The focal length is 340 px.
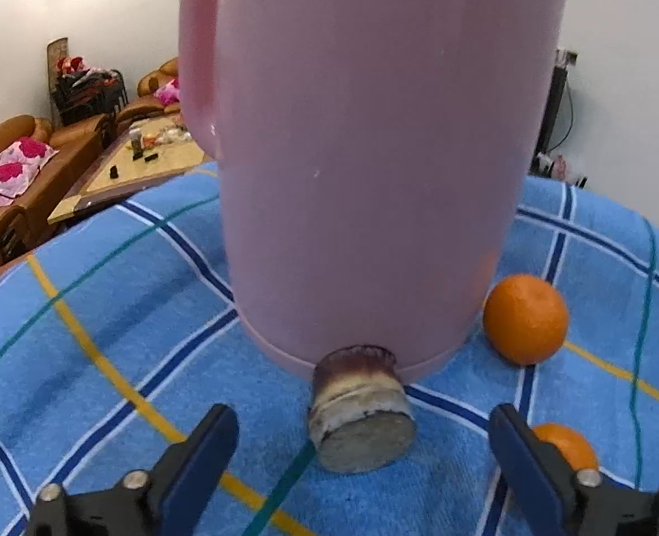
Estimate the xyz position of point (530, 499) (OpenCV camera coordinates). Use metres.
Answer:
(0.053, 0.060, 0.063)

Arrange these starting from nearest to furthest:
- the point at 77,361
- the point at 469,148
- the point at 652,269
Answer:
the point at 469,148 → the point at 77,361 → the point at 652,269

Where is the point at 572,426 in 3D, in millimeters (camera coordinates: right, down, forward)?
(116, 72, 119)

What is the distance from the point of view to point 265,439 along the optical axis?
4.78 inches

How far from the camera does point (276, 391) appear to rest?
0.459 ft

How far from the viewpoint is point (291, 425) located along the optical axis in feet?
0.417

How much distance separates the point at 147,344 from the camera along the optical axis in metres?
0.148

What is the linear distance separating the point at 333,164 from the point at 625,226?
22.4cm

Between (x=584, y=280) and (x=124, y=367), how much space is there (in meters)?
0.267

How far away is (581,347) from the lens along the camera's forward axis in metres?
0.156

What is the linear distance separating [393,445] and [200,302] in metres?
0.123

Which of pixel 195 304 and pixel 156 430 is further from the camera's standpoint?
pixel 195 304

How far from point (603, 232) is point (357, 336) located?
0.626 ft

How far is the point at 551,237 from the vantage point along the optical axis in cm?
19.1

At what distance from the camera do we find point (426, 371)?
0.145 m

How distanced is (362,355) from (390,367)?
1.1 cm

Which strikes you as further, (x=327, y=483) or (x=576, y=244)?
(x=576, y=244)

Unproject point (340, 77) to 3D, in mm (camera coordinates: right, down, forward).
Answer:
(2, -47, 75)

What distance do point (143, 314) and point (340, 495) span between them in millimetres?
128

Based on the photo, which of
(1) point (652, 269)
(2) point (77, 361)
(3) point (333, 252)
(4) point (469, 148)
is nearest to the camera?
(4) point (469, 148)

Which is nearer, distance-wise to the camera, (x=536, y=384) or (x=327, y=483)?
(x=327, y=483)

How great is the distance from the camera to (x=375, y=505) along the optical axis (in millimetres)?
100

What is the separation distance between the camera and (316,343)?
13.0 cm
